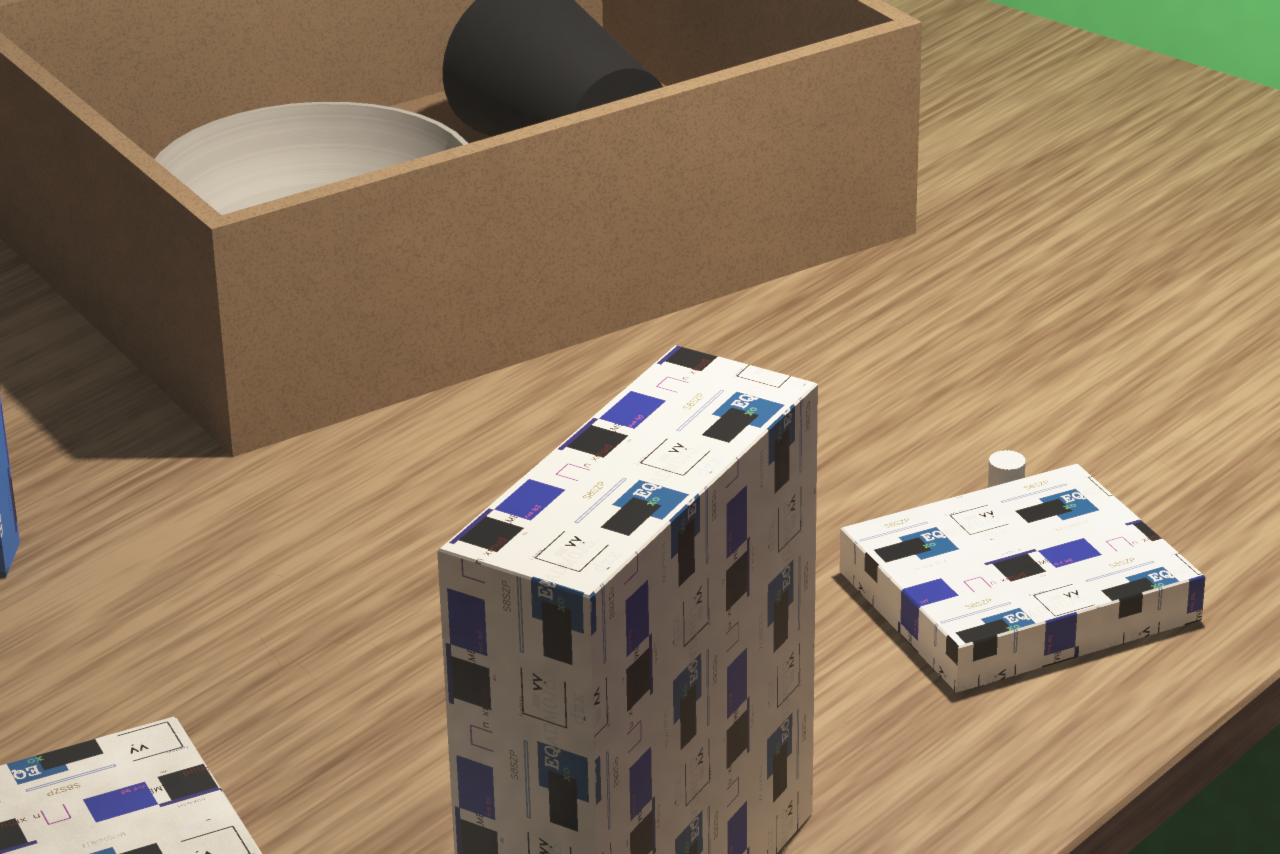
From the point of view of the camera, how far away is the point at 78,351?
163.5cm

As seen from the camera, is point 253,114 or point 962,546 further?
point 253,114

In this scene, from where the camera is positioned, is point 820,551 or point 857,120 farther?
point 857,120

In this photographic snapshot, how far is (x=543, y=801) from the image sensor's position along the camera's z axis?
113.9cm

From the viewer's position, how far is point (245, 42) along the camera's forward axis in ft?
5.89

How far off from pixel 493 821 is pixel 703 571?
0.12 m

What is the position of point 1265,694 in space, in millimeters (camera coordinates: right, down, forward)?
(261, 112, 1376)

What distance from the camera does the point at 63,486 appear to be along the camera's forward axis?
5.003 feet

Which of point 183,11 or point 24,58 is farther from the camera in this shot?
point 183,11

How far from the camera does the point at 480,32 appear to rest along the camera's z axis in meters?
1.77

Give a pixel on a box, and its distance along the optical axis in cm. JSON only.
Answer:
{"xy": [1020, 576], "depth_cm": 140.3}

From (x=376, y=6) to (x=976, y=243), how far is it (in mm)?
369

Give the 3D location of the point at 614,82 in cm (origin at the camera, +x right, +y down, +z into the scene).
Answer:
(-1.3, -18.0, 172.1)

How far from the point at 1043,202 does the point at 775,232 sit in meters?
0.17

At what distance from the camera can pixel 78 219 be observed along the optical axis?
1.63 meters

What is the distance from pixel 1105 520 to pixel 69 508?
46.9cm

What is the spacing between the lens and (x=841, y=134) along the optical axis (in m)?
1.67

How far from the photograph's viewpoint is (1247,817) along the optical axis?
211.7cm
